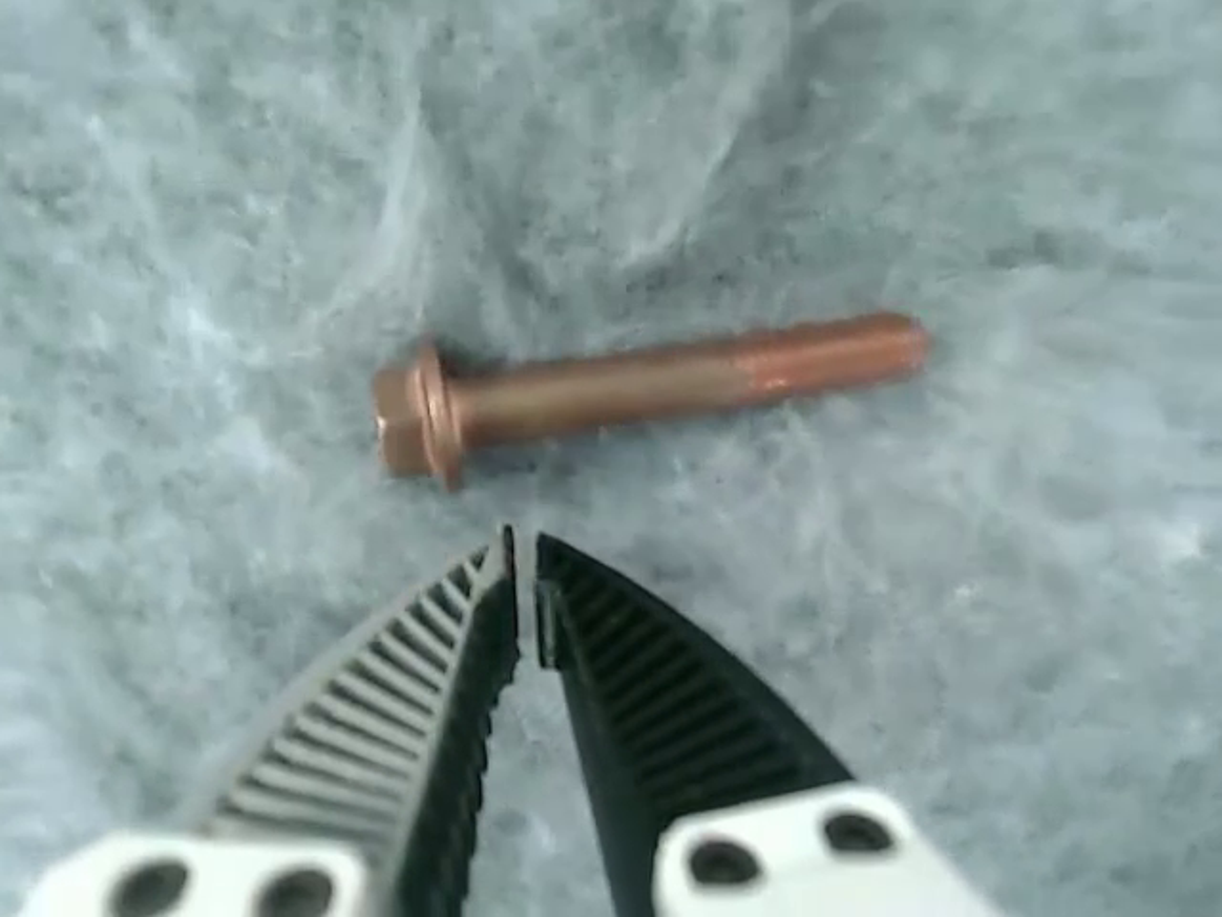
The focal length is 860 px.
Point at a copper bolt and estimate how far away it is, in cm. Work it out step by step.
Position in the image: (652, 390)
Edge pixels: (374, 419), (866, 385)
Size in pixels = sqrt((866 - 374)**2 + (419 - 385)**2) = 493 px
True size ~ 7.1 cm
Depth = focal length * true size / size in pixels = 860 * 7.1 / 493 = 12.4 cm
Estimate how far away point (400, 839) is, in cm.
7.8
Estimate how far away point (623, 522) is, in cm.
13.4
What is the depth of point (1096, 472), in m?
0.13
